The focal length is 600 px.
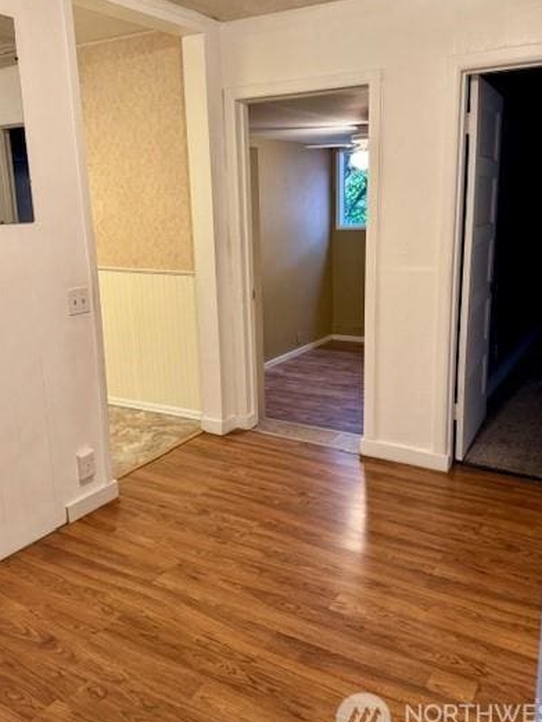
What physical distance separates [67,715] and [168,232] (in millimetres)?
2847

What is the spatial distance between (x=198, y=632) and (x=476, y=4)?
295 cm

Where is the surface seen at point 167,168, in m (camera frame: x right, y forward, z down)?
(-0.67, 3.80, -1.24)

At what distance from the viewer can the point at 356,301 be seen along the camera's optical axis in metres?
6.90

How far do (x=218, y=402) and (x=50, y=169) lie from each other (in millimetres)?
1800

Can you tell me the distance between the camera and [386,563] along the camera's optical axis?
251cm

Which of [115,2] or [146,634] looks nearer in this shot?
[146,634]

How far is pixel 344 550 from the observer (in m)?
2.61

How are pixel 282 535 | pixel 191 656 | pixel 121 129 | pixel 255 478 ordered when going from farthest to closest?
pixel 121 129
pixel 255 478
pixel 282 535
pixel 191 656

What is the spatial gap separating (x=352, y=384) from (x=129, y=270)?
7.01 feet

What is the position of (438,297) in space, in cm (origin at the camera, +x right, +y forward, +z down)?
(89, 314, -34)

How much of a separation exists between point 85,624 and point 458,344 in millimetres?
2253

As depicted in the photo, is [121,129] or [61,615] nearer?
[61,615]

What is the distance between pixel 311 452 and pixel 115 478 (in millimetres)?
1146

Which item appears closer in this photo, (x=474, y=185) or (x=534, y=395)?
(x=474, y=185)

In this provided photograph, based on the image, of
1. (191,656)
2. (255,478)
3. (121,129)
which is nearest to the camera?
(191,656)

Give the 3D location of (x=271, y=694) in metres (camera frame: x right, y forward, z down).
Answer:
(0.00, 1.85, 1.02)

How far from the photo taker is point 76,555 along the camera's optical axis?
2.62 metres

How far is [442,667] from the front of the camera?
1.95 m

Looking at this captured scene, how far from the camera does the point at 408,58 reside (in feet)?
9.64

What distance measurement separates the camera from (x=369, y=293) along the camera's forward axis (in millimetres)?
3315

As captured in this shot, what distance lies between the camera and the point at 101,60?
3.89 m

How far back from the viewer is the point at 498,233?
4.18m
